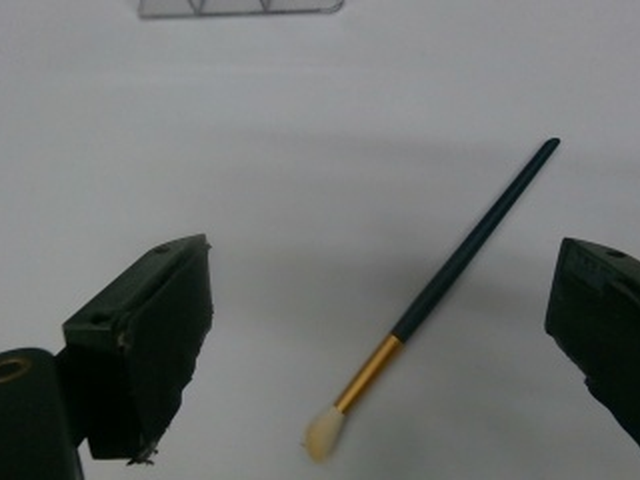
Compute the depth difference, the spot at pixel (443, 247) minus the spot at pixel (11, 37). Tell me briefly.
That's about -96 mm.
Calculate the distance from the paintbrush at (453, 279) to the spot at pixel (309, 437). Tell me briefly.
Around 85 mm, point to point.
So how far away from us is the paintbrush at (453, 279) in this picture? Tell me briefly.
I'd say 174 mm.
